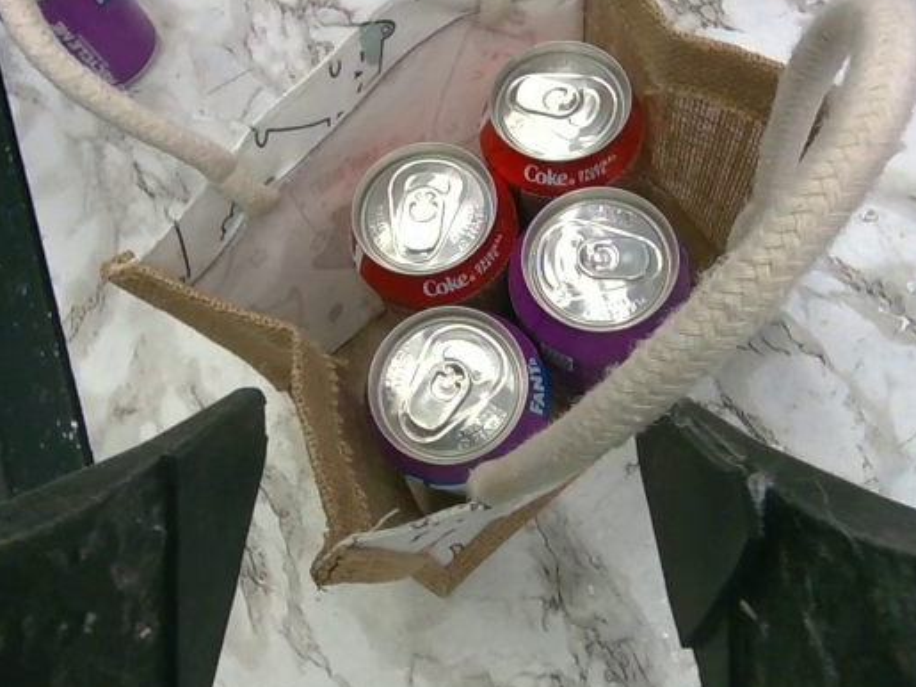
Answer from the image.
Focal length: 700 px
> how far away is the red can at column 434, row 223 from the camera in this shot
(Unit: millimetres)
Approximately 253 millimetres.
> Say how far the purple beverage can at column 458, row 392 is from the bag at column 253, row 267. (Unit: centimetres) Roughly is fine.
Approximately 9 centimetres.
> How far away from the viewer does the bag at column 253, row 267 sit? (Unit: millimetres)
Approximately 264 millimetres.
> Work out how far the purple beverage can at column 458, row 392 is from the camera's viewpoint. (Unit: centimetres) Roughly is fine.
Approximately 23 centimetres.
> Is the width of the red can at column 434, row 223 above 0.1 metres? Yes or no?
No.
